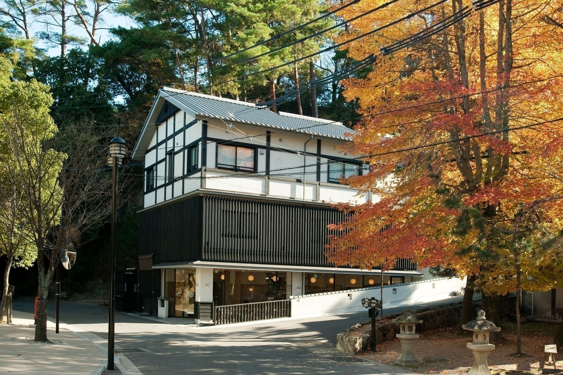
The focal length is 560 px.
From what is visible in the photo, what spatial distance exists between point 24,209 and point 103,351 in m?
5.25

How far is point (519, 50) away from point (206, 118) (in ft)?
49.4

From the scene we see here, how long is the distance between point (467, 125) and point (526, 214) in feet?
9.41

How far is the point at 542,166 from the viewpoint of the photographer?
13656 mm

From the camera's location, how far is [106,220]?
4272cm

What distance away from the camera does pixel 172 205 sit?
98.8 feet

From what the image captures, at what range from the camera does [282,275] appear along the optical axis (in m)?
29.7

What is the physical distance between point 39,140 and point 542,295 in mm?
19691

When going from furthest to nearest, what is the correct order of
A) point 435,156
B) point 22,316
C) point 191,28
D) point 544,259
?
1. point 191,28
2. point 22,316
3. point 435,156
4. point 544,259

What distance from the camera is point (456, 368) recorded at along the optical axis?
1410cm

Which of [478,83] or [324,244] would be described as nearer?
[478,83]

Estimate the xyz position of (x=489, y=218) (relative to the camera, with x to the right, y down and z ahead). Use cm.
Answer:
(584, 87, 1575)

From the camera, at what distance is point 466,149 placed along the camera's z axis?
1734cm

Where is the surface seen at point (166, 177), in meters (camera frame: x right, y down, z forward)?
(-6.44, -0.56, 31.38)

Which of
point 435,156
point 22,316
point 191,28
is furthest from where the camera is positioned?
point 191,28

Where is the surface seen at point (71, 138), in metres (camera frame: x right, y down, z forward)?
(-12.84, -2.98, 34.19)

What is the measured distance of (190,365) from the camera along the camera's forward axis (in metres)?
14.2

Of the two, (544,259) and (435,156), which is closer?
(544,259)

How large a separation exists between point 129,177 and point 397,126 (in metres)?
30.2

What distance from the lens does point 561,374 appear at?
12195 mm

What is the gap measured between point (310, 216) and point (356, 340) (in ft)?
44.2

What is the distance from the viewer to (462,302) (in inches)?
909

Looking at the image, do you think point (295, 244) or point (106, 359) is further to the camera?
point (295, 244)
